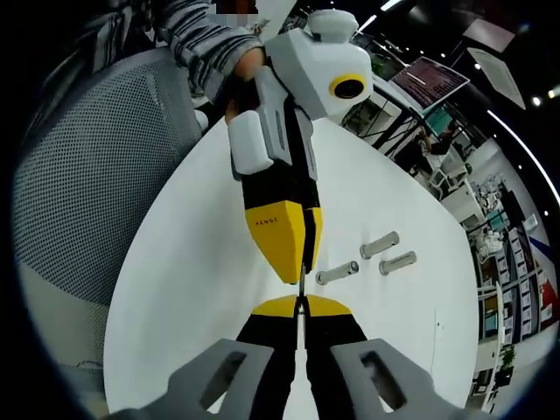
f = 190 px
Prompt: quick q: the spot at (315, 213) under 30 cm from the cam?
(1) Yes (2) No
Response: 1

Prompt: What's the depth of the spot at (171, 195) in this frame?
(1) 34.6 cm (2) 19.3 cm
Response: 2

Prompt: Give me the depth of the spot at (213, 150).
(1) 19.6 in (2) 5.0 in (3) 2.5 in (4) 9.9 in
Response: 4

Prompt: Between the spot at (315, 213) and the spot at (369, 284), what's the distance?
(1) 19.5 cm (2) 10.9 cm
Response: 1

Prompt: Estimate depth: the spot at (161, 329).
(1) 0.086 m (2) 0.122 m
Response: 2

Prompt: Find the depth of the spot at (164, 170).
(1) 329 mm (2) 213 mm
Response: 2

